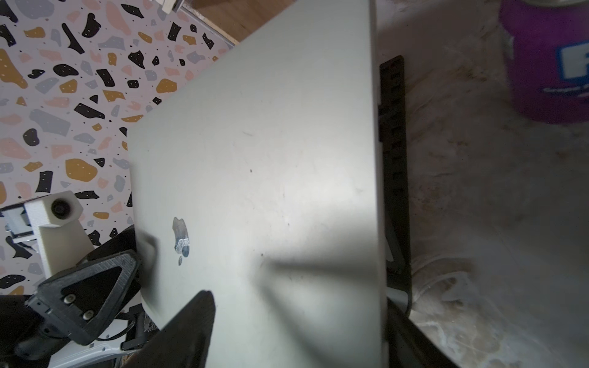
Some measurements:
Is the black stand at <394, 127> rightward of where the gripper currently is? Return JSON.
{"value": true}
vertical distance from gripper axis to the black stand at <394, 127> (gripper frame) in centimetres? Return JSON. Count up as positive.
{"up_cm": 3.6}
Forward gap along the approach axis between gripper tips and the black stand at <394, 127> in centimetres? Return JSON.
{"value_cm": 17.5}
